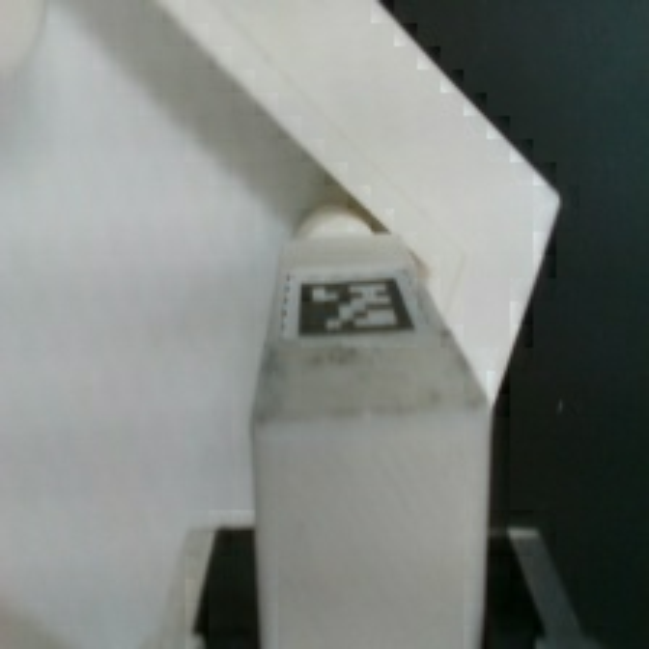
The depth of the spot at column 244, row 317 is 15.3 cm.
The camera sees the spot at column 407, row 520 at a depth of 6.1 cm.
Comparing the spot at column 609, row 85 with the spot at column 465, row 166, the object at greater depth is the spot at column 609, row 85.
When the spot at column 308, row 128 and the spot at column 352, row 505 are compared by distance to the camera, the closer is the spot at column 352, row 505.
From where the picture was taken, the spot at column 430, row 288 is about 12.8 cm away.
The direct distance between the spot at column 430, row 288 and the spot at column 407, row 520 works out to 7.2 cm.
